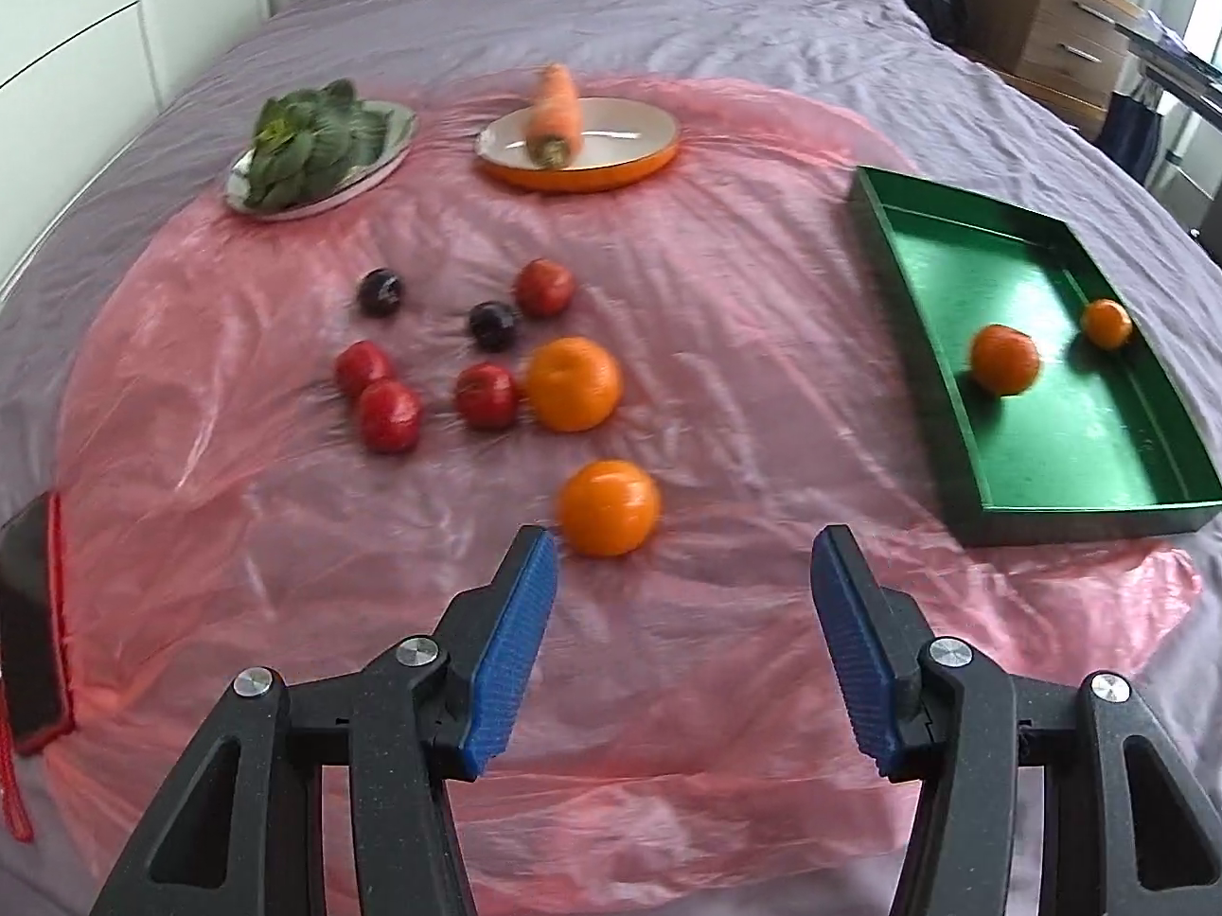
Operator: Report the depth value at the carrot at column 552, row 141. Measure in centimetres. Answer in a sentence.
Robot: The carrot at column 552, row 141 lies at roughly 40.0 cm from the camera.
Operator: Which is nearer to the camera, would you say: the white plate at column 363, row 179 or the pink plastic sheet at column 683, row 747? Answer in a sentence.
Robot: Of the white plate at column 363, row 179 and the pink plastic sheet at column 683, row 747, the one in front from the camera's view is the pink plastic sheet.
Operator: Would a 10 cm slot accommodate the large orange at column 573, row 384 widthwise?
Robot: Yes.
Operator: Is it the red apple at column 546, row 286 or the large orange at column 573, row 384 that's closer to the camera? Answer in a sentence.
Robot: In the comparison between the red apple at column 546, row 286 and the large orange at column 573, row 384, the closer to the camera is the large orange.
